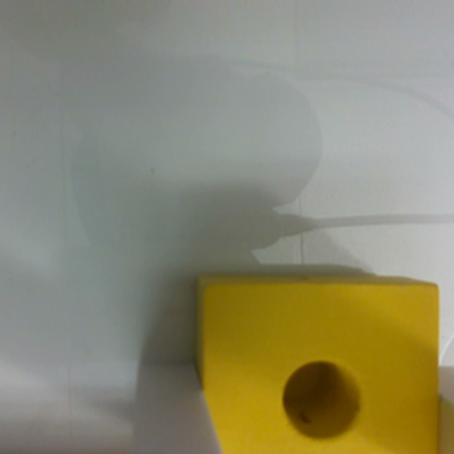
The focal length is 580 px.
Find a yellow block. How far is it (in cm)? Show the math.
Pixel: (339, 383)
Edge pixels: (199, 365), (436, 365)
Apparent span = 436 - 199 = 237 px
True span ~ 4.9 cm
Depth = focal length * true span / apparent span = 580 * 4.9 / 237 = 12.0 cm
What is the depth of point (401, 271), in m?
0.152
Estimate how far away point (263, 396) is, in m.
0.122
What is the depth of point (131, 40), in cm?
14.9
